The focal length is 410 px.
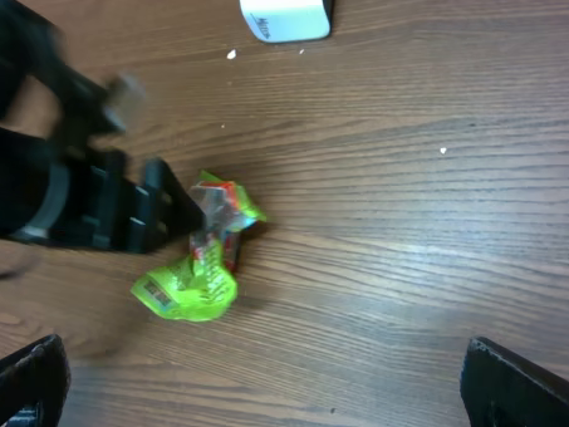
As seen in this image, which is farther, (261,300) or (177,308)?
(261,300)

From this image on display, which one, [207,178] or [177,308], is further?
[207,178]

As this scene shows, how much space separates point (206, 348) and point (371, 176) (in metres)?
0.254

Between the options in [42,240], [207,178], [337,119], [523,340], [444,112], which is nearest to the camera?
[42,240]

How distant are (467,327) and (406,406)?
88mm

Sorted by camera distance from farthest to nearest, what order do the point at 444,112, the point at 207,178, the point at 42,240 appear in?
1. the point at 207,178
2. the point at 444,112
3. the point at 42,240

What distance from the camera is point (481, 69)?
37.9 centimetres

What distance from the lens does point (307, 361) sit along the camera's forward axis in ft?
1.312

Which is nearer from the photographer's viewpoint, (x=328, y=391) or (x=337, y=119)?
(x=328, y=391)

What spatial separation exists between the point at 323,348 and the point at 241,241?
13.9 cm

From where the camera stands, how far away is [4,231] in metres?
0.228

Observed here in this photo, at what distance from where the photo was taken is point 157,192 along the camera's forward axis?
0.271 m

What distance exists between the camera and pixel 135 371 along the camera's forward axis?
1.555 feet

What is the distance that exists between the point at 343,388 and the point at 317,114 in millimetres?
273

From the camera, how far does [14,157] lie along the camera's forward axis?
0.220 metres

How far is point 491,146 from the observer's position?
366mm

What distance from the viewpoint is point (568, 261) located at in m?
0.334

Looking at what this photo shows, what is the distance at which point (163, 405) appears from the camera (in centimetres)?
45.3

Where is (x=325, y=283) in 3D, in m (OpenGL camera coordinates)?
(0.040, -0.068, -0.404)

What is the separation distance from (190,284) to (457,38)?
1.140 ft

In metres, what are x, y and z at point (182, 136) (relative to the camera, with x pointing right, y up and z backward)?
(-0.126, 0.096, -0.497)

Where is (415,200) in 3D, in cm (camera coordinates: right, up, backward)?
(12.0, 1.2, -38.4)

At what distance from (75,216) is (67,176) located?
0.085 feet
